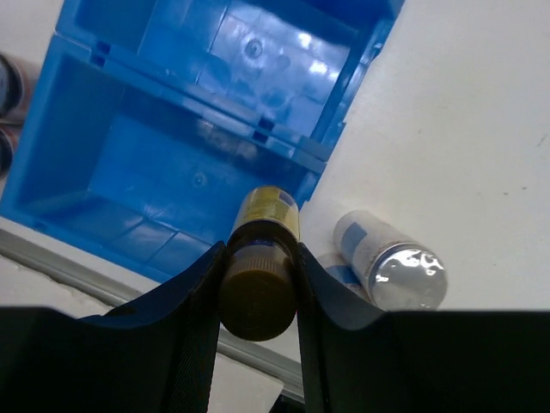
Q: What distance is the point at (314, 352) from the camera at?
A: About 8.2 cm
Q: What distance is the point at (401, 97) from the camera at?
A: About 36.5 cm
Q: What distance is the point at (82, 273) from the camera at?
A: About 39.8 cm
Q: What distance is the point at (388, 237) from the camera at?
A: About 27.2 cm
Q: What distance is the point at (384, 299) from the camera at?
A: About 24.7 cm
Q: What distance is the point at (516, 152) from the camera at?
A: About 37.7 cm
